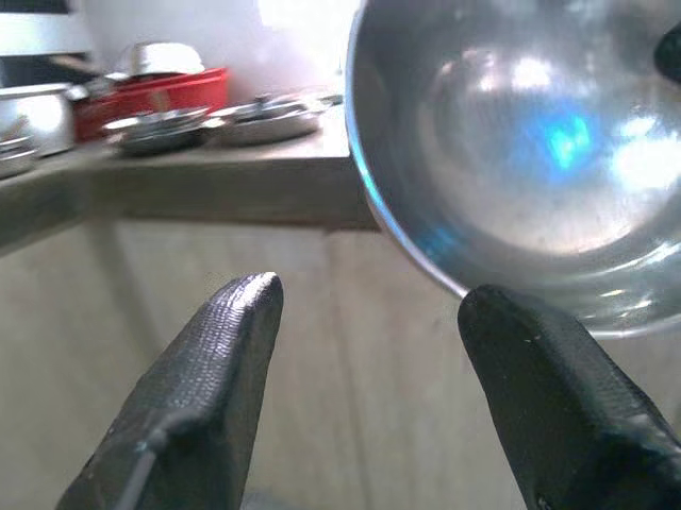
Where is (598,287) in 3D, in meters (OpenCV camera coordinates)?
(0.092, 0.012, 0.155)

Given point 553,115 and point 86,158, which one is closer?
point 553,115

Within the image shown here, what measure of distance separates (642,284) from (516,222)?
0.157 feet

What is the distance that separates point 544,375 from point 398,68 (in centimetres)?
13.4

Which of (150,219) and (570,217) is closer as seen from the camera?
(570,217)

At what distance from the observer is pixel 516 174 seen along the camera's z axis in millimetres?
177

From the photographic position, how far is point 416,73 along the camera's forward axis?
17.1 centimetres

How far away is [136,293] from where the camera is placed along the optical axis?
79.8 centimetres

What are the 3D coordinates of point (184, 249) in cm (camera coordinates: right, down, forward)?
(-28.9, -1.0, 79.0)

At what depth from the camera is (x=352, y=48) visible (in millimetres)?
147

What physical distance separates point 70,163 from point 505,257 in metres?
0.80

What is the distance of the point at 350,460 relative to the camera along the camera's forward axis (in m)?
0.83

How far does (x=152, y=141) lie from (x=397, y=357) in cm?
54.2

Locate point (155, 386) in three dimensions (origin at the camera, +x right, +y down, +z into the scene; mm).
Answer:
(-26, 19, 61)

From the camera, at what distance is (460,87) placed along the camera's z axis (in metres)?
0.18

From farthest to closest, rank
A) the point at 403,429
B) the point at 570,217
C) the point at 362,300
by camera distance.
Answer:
the point at 403,429 > the point at 362,300 > the point at 570,217

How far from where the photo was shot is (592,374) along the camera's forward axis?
64 mm

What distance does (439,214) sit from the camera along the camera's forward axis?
168mm

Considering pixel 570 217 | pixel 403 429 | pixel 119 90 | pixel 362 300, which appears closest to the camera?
pixel 570 217

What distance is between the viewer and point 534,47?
17.5 centimetres

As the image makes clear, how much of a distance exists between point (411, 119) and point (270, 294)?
0.358 feet

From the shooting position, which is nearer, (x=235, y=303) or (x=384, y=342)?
(x=235, y=303)

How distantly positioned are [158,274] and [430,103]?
2.490 feet
